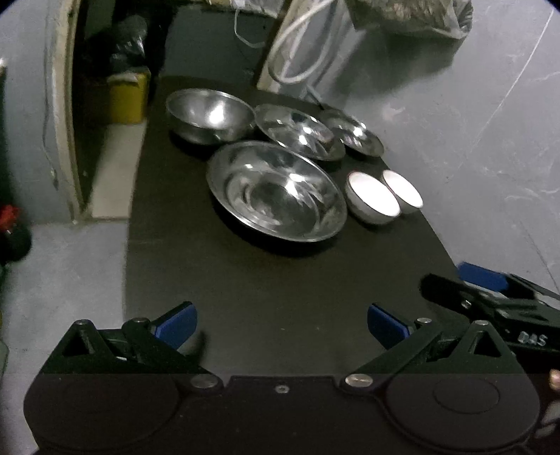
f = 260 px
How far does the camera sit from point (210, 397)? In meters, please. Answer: Its depth is about 0.049 meters.
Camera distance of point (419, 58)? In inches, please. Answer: About 17.3 inches.
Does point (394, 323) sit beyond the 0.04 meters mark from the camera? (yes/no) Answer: yes
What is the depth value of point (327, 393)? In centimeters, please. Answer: About 5.1 centimeters.
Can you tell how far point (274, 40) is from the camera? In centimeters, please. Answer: 75.4 centimeters.
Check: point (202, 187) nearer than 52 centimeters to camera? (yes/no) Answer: yes
